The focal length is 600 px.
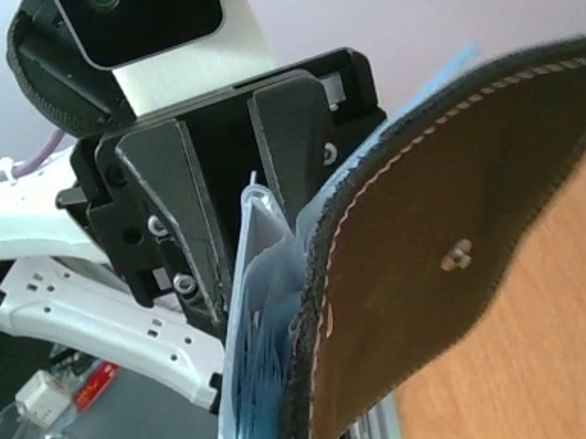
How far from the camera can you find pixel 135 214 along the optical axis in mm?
199

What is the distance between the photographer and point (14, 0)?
24.37 inches

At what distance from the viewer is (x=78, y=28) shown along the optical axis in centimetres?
16.2

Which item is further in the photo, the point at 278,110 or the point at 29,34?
the point at 29,34

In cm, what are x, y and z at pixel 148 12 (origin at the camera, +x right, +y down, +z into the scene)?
(-3.9, -5.5, 16.5)

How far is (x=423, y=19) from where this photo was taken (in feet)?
2.124

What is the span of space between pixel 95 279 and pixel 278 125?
37.9 cm

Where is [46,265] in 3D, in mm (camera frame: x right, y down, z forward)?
(-202, 38, 480)

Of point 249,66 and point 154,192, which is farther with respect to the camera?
point 249,66

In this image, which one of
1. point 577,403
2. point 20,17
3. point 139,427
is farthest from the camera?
point 139,427

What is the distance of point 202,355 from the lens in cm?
47.7

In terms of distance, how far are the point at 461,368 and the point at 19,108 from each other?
1.834ft

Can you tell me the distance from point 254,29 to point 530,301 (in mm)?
444

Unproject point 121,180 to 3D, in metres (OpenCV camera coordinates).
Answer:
(-0.056, -0.012, 0.194)

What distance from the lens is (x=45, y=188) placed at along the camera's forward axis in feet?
1.145

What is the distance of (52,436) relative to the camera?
82.9 centimetres

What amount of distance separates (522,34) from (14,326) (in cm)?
57.8

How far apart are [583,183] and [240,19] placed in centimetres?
51.5

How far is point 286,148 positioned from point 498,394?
42.1cm

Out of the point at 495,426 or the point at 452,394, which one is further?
the point at 452,394

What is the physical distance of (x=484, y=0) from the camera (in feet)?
2.095

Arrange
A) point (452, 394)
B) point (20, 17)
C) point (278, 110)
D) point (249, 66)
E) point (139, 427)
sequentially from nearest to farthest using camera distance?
1. point (278, 110)
2. point (249, 66)
3. point (20, 17)
4. point (452, 394)
5. point (139, 427)

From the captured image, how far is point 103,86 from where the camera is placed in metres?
0.245
